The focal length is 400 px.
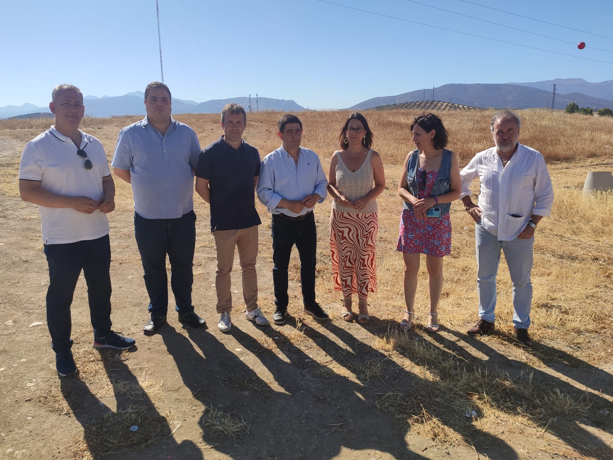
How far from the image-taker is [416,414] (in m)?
2.73

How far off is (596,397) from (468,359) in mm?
877

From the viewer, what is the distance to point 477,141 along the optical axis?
18.5 m

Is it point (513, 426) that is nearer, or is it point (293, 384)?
point (513, 426)

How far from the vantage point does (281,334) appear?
3784 mm

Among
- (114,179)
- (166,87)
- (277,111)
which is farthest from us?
(277,111)

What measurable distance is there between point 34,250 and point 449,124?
23293 millimetres

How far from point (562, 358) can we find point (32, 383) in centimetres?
420

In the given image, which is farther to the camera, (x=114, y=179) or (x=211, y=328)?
(x=114, y=179)

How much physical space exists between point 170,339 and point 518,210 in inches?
127

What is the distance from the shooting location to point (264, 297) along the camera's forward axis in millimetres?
4638

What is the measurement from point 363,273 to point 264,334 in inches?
43.7

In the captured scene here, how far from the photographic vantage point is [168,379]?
3.05 m

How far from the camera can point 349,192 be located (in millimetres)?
3771

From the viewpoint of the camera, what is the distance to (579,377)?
3.12 m

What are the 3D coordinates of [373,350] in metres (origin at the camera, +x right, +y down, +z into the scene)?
(0.59, 1.07, 3.55)

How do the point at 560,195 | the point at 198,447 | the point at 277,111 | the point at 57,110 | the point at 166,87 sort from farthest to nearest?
1. the point at 277,111
2. the point at 560,195
3. the point at 166,87
4. the point at 57,110
5. the point at 198,447

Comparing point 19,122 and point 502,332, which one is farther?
point 19,122

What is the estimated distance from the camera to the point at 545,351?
3.48 m

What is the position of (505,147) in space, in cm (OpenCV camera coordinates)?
(163, -68, 328)

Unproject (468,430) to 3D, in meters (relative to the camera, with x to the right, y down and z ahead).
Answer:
(1.04, 1.29, 2.57)

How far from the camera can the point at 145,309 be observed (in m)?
4.24

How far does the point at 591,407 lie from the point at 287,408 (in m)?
2.11
